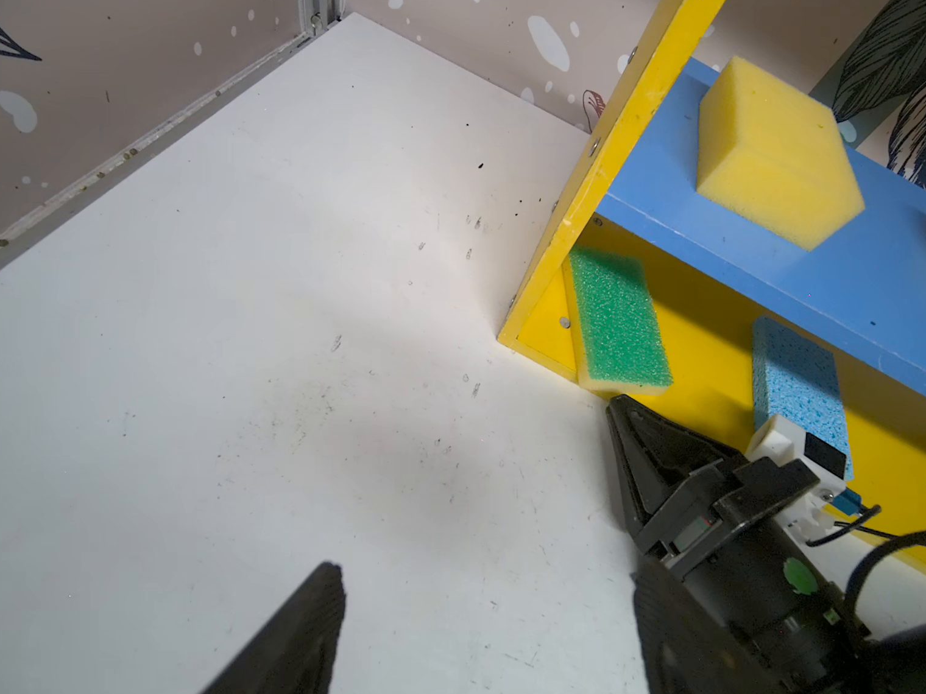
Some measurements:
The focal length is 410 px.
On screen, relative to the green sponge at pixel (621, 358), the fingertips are lower.
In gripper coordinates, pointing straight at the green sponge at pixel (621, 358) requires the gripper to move down.
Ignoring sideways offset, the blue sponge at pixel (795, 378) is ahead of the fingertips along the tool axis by 23.6 cm.
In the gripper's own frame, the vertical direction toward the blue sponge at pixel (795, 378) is down.
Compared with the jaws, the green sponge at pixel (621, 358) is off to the right.
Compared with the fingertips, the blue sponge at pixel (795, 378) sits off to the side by 26.2 cm to the right.
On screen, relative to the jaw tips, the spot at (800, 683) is lower.
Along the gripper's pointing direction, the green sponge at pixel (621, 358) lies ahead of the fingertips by 19.9 cm.
